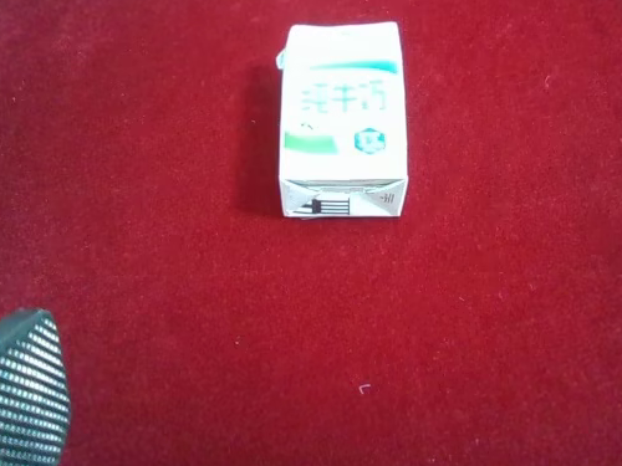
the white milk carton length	4 in
